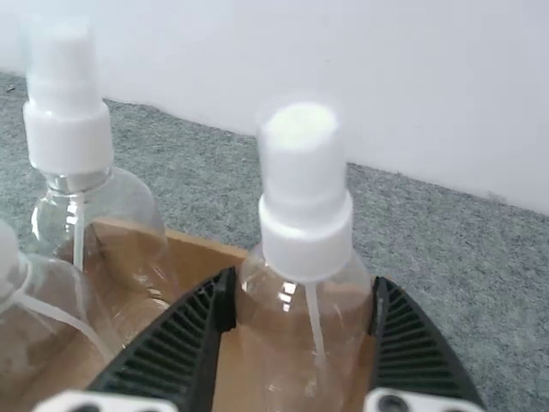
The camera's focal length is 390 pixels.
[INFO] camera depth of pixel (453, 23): 9.5 inches
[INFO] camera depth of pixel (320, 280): 3.9 inches
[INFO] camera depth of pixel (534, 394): 7.1 inches
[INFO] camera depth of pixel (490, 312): 8.3 inches
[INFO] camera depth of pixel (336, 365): 4.8 inches
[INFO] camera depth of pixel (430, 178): 11.6 inches
